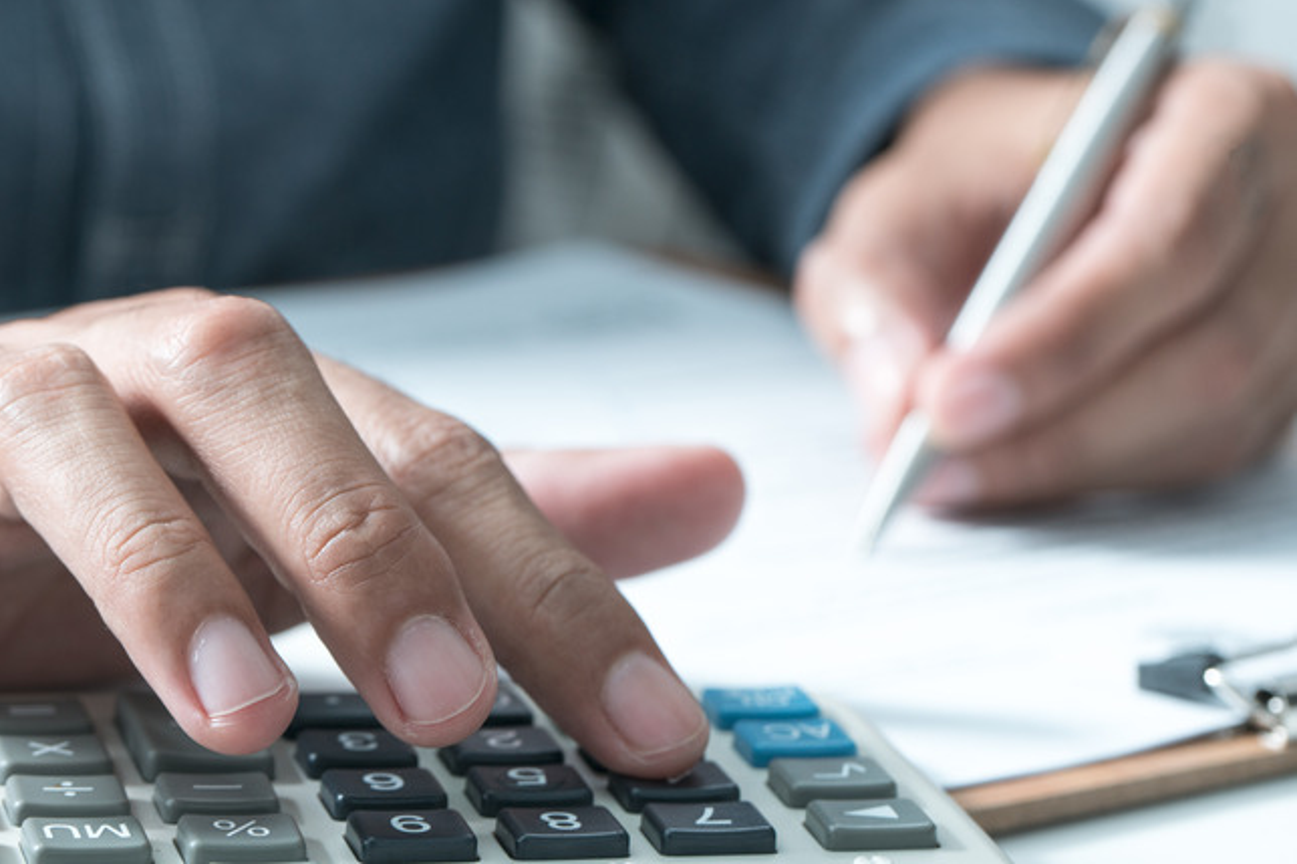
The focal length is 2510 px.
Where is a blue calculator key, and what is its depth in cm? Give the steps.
Location: (756, 705)
Opposite edges: (703, 705), (814, 703)
Apparent size = √((814 − 703)² + (705 − 703)²) = 111 px
Real size ≈ 1.4 cm
Depth = focal length × real size ÷ apparent size = 2510 × 1.4 ÷ 111 = 31.7 cm
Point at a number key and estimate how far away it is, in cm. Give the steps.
Location: (562, 834)
Opposite edges: (496, 830), (629, 836)
Apparent size = √((629 − 496)² + (836 − 830)²) = 133 px
Real size ≈ 1.5 cm
Depth = focal length × real size ÷ apparent size = 2510 × 1.5 ÷ 133 = 28.3 cm
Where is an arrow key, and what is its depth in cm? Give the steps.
Location: (871, 824)
Opposite edges: (806, 820), (935, 828)
Apparent size = √((935 − 806)² + (828 − 820)²) = 129 px
Real size ≈ 1.5 cm
Depth = focal length × real size ÷ apparent size = 2510 × 1.5 ÷ 129 = 29.2 cm
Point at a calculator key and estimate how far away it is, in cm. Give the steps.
Location: (174, 742)
Opposite edges: (117, 720), (272, 776)
Apparent size = √((272 − 117)² + (776 − 720)²) = 165 px
Real size ≈ 1.9 cm
Depth = focal length × real size ÷ apparent size = 2510 × 1.9 ÷ 165 = 28.9 cm
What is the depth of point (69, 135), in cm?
55.6
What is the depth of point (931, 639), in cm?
36.1
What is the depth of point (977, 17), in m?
0.55
